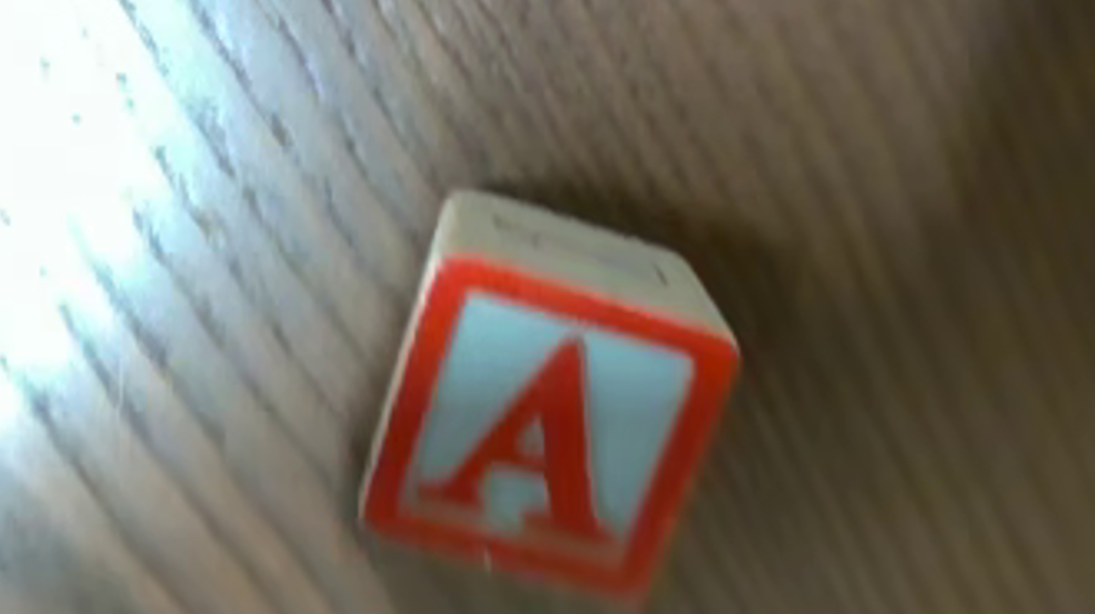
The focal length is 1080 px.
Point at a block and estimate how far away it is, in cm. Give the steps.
Pixel: (569, 343)
Edge pixels: (400, 355), (705, 444)
Span in the image = sqrt((705 - 400)^2 + (444 - 355)^2) = 318 px
Physical span ≈ 3.1 cm
Depth = focal length * physical span / span in the image = 1080 * 3.1 / 318 = 10.5 cm
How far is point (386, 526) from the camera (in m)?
0.106
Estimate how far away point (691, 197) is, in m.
0.127
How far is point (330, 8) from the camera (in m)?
0.117
